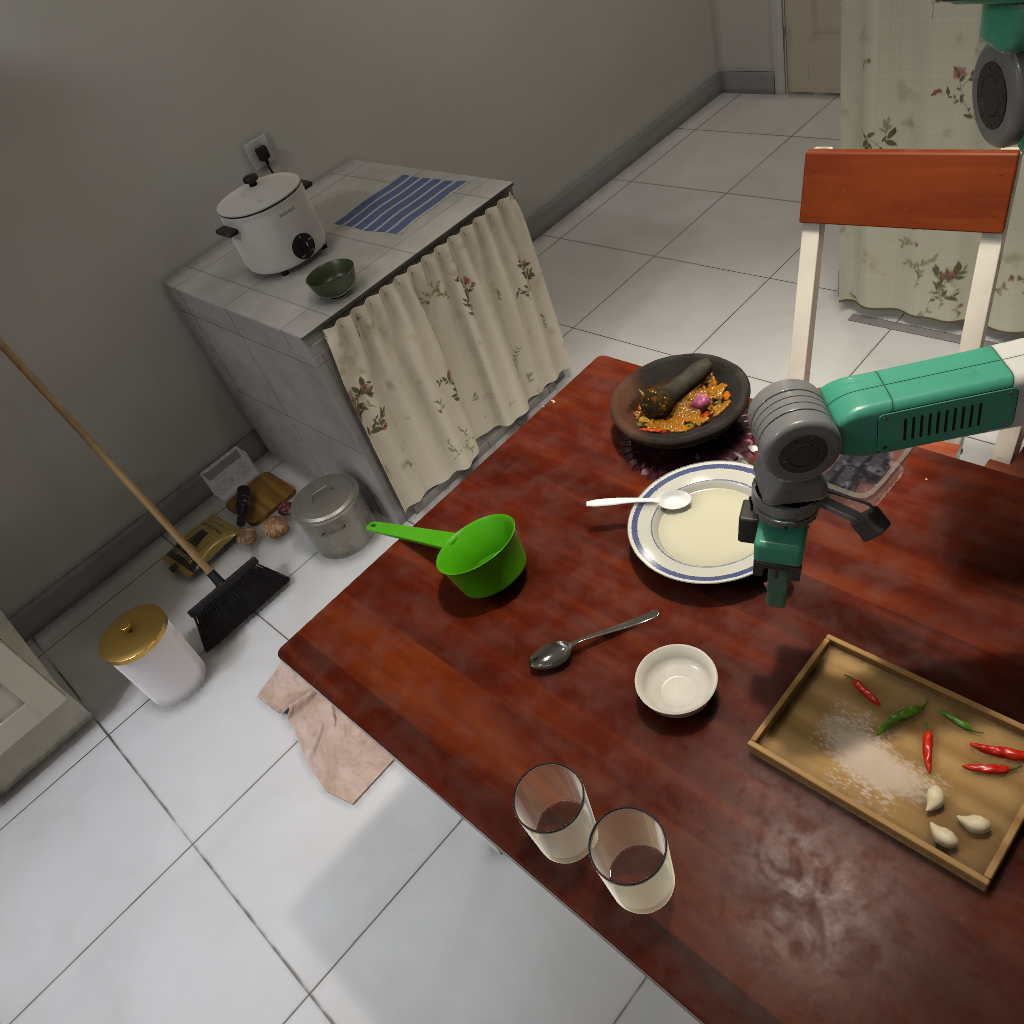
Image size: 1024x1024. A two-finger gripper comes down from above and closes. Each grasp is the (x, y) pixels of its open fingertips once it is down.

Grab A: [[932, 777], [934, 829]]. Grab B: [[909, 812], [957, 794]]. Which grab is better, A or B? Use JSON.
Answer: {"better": "B", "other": "blocked"}

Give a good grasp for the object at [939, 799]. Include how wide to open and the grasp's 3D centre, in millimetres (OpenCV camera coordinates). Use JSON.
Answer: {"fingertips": [[913, 799], [954, 805]], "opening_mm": 38, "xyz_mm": [435, 300, 863]}

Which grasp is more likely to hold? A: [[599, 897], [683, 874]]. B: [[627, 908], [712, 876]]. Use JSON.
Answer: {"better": "A", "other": "slips"}

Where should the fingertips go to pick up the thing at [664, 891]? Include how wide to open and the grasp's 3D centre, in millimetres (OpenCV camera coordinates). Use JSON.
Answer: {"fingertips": [[612, 907], [682, 868]], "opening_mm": 79, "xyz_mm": [135, 373, 831]}

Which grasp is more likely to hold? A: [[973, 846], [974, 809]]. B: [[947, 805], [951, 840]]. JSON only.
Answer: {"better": "A", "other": "slips"}

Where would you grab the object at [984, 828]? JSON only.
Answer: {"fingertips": [[973, 810], [974, 845]]}

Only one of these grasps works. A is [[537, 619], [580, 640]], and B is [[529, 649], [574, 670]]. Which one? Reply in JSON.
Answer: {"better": "B", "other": "finger_hits_object"}

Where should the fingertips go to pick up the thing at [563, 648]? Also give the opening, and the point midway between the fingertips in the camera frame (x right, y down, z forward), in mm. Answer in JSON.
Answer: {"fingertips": [[569, 678], [579, 630]], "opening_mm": 77, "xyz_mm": [84, 191, 1121]}

